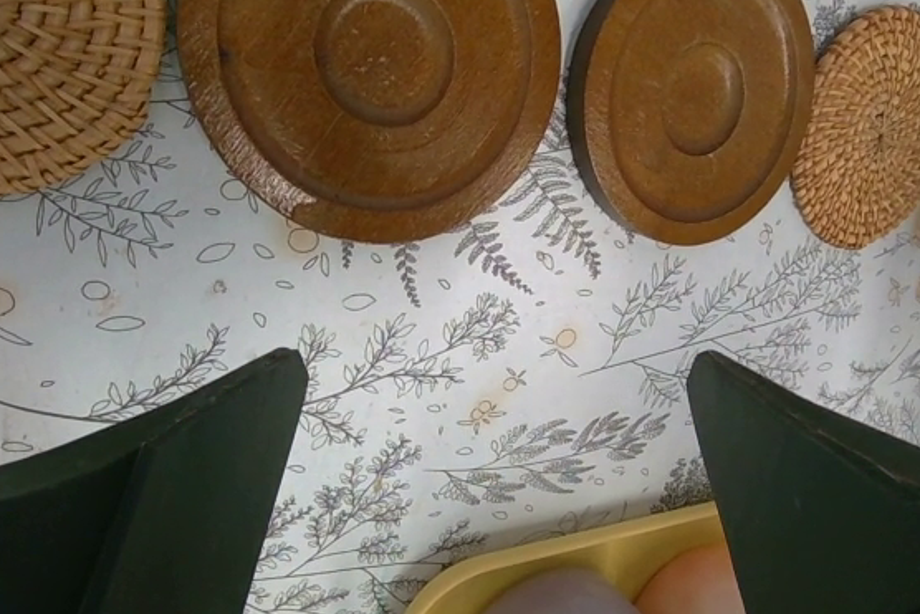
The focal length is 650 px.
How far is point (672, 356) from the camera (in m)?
0.277
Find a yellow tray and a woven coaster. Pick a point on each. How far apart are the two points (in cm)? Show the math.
Yellow tray: pixel (626, 553), depth ≈ 29.2 cm
Woven coaster: pixel (882, 111), depth ≈ 28.5 cm
Gap in the image plane ≈ 23.0 cm
Depth gap = 29.2 − 28.5 = 0.7 cm
Distance = √(gap in the image plane² + depth gap²) = √(23.0² + 0.7²) = 23.0 cm
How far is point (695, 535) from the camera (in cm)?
30.7
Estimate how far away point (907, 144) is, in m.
0.301
